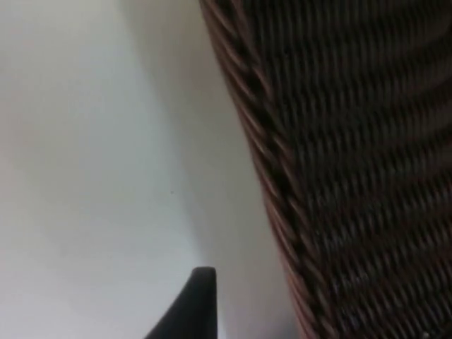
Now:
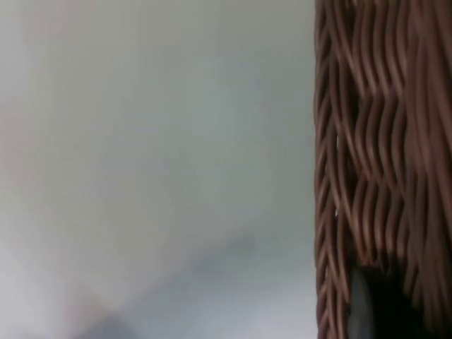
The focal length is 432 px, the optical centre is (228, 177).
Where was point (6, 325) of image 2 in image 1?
out of view
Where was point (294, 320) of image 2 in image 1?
out of view
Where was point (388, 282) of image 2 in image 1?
on the gripper
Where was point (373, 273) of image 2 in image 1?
on the gripper
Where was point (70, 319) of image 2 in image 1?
out of view
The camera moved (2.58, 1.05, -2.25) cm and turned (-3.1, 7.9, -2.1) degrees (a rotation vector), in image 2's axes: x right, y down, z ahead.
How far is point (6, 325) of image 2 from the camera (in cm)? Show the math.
Same point in image 1: out of view, so can't triangulate
Depth by eye: about 23.5 cm
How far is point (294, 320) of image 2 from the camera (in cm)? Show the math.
Same point in image 1: out of view, so can't triangulate
Depth by eye: about 31.3 cm
